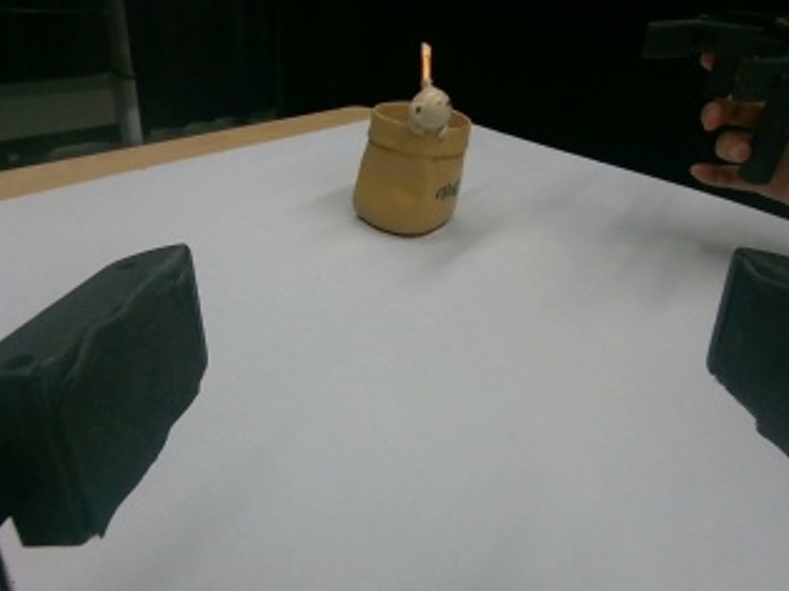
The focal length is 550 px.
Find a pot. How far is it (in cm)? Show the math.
Location: (409, 169)
Opposite edges: (360, 158), (458, 180)
Apparent size = √((458 - 360)² + (180 - 158)²) = 100 px
Real size ≈ 7.2 cm
Distance from the camera = focal length · real size / apparent size = 550 · 7.2 / 100 = 39.6 cm
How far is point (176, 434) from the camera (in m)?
0.220
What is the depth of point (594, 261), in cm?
40.8
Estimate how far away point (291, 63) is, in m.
1.534
